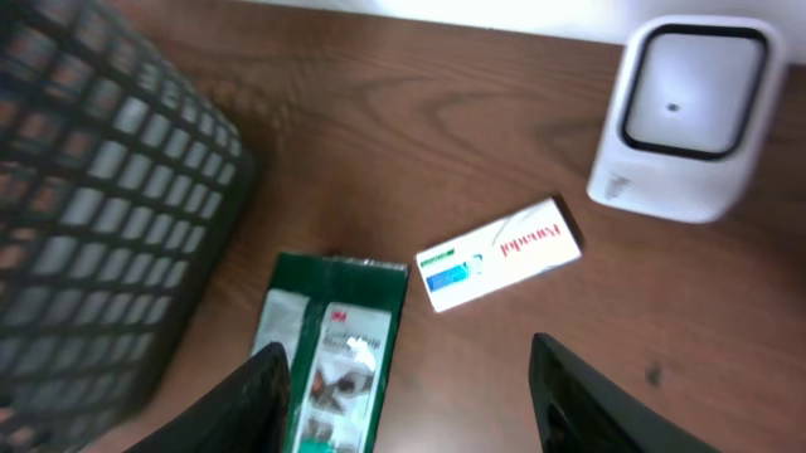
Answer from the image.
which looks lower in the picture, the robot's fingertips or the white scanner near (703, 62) The robot's fingertips are lower in the picture.
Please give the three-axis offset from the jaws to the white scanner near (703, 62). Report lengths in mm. 201 millimeters to the right, 58 millimeters up and 219 millimeters forward to reach the white scanner near (703, 62).
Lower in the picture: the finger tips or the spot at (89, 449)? In the picture, the spot at (89, 449) appears lower than the finger tips.
